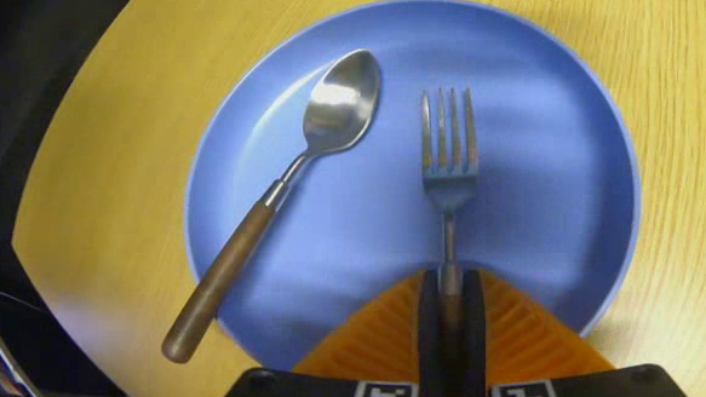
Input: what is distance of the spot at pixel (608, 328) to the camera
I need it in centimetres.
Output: Roughly 12.5 centimetres
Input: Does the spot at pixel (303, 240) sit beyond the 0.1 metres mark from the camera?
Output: Yes
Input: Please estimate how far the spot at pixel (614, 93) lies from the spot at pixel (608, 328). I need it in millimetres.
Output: Roughly 123 millimetres
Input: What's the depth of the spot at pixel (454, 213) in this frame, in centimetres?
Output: Roughly 15.7 centimetres
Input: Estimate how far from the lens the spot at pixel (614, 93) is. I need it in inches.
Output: Roughly 5.8 inches
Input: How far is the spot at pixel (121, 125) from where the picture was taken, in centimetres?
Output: Roughly 28.8 centimetres
